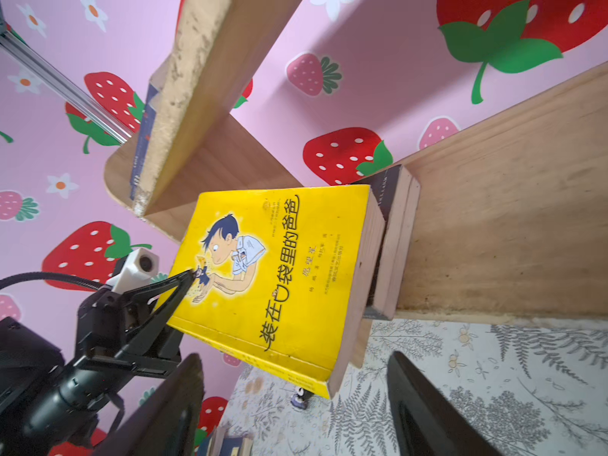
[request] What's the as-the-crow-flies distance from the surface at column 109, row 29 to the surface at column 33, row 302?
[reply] 58.0 centimetres.
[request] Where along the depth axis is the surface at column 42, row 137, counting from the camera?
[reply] 62.2 centimetres.
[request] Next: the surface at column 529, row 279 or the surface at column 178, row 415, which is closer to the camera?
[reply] The surface at column 178, row 415.
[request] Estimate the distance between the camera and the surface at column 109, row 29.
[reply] 50.1 centimetres.
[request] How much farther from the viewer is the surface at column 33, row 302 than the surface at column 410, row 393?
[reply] 47.7 centimetres.
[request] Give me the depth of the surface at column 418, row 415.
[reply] 7.6 centimetres.
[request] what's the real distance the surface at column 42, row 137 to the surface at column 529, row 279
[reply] 95.6 centimetres.
